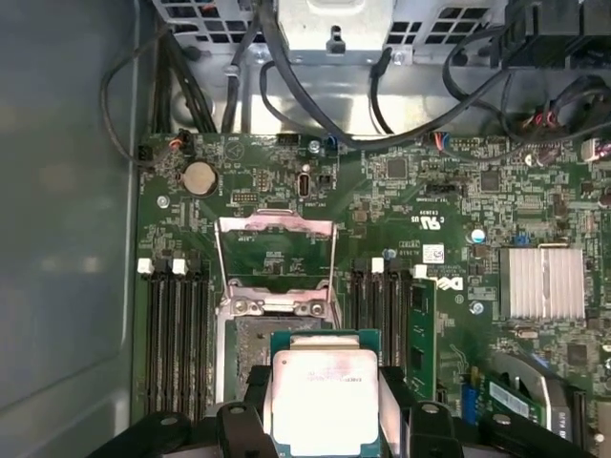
- Euclidean the cpu at 325,395–the spot at 364,221: 11.3 cm.
- depth at the spot at 422,14: 21.7 cm.
- depth to the cpu at 325,395: 15.0 cm.
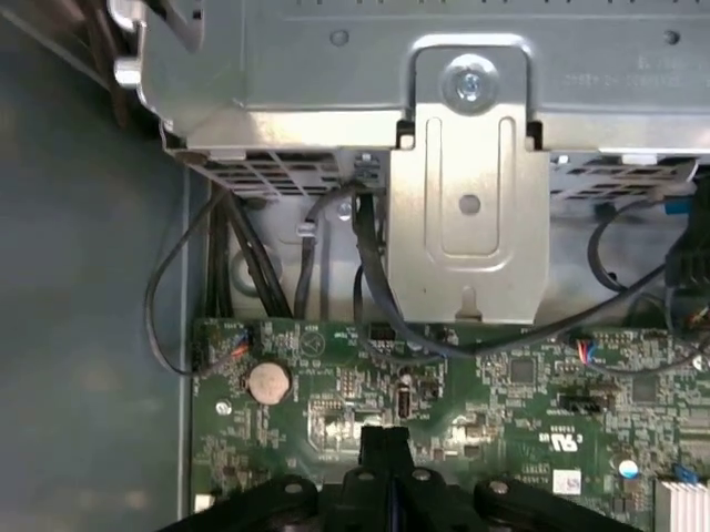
- Euclidean the coin battery at 267,382–the spot at 317,26: 15.4 cm.
- depth at the coin battery at 267,382: 21.2 cm.
- depth to the spot at 436,497: 9.9 cm.
